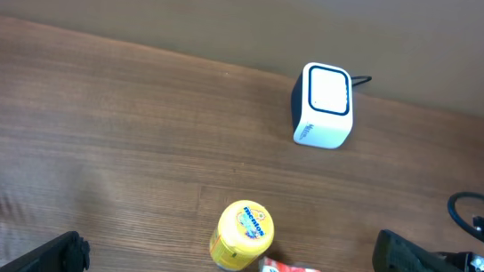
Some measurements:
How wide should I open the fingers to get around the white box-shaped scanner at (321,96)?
3.9 inches
